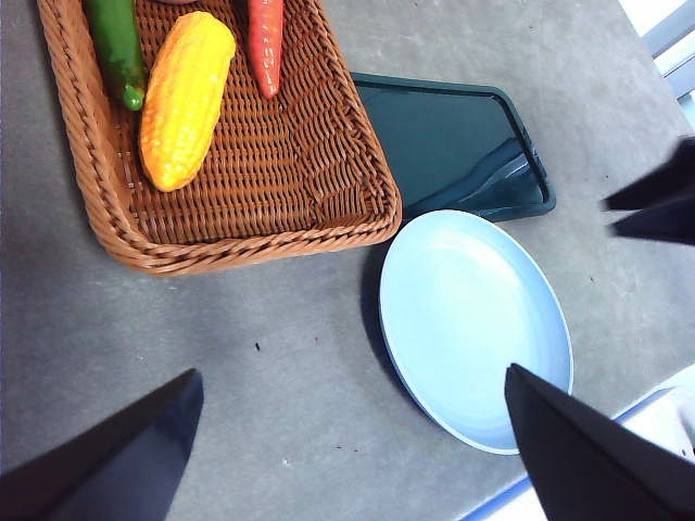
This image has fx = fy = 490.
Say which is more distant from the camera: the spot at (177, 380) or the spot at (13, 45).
the spot at (13, 45)

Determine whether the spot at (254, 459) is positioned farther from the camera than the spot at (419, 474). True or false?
false

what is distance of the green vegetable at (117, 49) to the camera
12.5 in

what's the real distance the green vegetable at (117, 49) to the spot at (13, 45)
2.9 in

